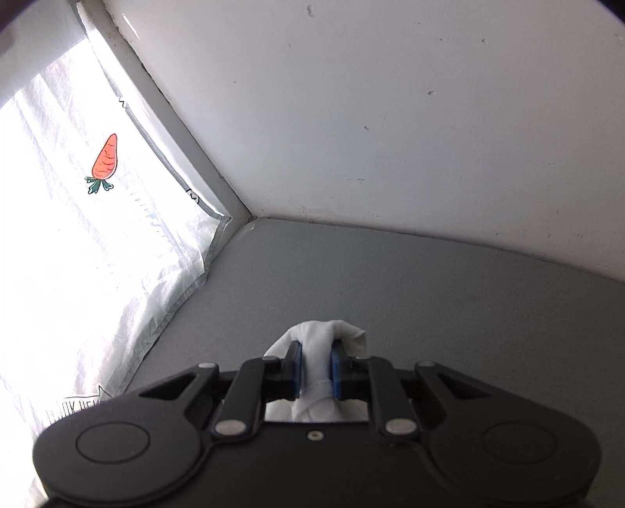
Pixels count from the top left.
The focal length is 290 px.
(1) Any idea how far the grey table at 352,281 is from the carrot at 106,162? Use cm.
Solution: 33.9
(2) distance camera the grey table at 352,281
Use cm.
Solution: 26.8
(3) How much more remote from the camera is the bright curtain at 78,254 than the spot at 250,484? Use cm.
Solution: 24.1
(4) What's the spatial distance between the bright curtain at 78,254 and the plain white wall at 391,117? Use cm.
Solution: 39.0
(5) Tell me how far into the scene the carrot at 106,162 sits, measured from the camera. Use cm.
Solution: 27.6
